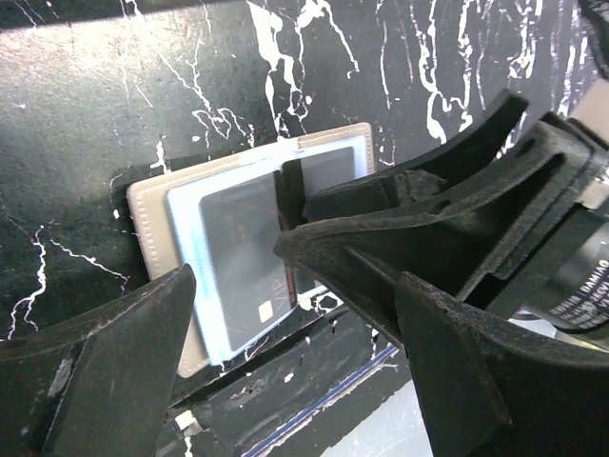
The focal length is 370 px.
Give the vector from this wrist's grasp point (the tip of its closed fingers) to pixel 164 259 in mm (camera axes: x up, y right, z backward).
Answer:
(6, -60, -23)

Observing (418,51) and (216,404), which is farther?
(418,51)

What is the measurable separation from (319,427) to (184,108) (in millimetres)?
253

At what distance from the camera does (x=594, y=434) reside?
54mm

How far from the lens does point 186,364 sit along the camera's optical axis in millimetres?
185

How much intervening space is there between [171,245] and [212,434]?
0.445 ft

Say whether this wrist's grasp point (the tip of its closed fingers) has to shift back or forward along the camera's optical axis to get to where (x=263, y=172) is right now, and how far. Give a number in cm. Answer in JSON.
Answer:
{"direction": "forward", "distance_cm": 4.6}

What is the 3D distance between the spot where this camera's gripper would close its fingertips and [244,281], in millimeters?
54

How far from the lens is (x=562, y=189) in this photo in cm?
11.3

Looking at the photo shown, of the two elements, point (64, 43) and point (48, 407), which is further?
point (64, 43)

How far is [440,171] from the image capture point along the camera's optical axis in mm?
186

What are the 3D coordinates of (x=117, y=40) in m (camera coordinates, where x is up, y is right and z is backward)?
(0.077, -0.073, -0.149)

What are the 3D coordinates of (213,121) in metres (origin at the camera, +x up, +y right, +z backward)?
(0.054, -0.041, -0.182)

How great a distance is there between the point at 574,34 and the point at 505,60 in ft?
0.506

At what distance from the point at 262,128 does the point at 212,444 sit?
196mm

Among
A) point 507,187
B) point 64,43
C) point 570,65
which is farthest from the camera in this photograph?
point 570,65

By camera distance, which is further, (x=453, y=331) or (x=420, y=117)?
(x=420, y=117)

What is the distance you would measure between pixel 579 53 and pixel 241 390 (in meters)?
0.516

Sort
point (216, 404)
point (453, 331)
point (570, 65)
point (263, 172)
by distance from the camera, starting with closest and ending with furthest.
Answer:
point (453, 331)
point (263, 172)
point (216, 404)
point (570, 65)

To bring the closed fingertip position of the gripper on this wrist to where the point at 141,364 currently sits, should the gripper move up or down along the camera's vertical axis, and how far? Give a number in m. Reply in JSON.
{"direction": "down", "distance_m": 0.018}

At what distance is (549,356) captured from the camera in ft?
0.217

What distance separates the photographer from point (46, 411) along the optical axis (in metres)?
0.064

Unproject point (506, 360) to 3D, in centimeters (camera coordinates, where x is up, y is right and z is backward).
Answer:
(-2.5, 4.0, -7.0)

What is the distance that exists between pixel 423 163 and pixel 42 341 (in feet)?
0.557

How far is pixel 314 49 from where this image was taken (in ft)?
0.680

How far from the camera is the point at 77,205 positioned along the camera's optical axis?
0.506 feet

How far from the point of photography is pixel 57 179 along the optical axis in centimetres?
14.8
